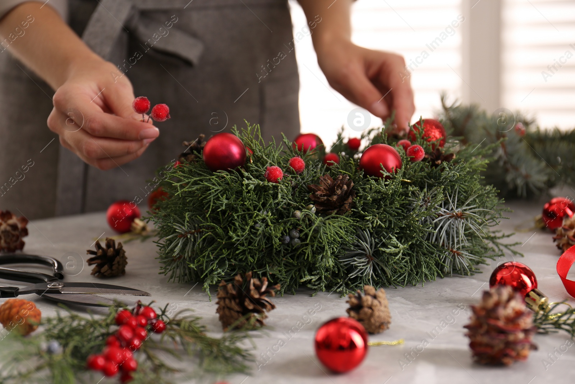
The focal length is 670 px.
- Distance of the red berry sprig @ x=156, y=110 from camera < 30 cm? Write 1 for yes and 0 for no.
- 0
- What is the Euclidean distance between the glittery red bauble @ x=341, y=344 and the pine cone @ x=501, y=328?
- approx 104 mm
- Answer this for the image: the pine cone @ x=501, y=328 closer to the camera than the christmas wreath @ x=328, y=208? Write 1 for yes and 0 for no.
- 1
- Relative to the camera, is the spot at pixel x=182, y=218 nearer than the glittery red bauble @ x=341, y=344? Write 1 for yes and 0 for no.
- 0
